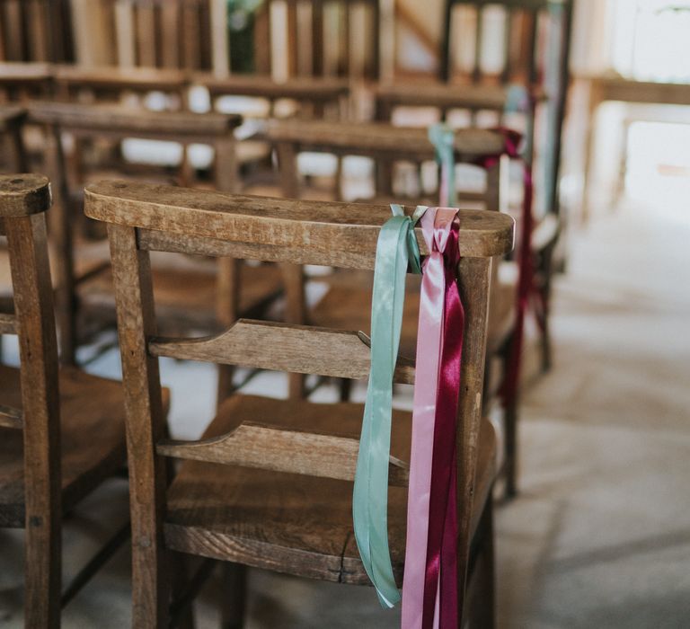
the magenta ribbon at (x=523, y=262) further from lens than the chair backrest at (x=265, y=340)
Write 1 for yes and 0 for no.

1

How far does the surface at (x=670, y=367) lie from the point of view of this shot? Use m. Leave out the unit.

2.893

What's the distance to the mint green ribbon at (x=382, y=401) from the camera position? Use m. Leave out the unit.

1.202

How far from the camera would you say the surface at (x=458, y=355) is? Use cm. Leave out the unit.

118.6

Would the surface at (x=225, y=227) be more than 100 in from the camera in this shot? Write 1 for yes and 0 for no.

0

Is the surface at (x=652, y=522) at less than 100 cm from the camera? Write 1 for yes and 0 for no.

0

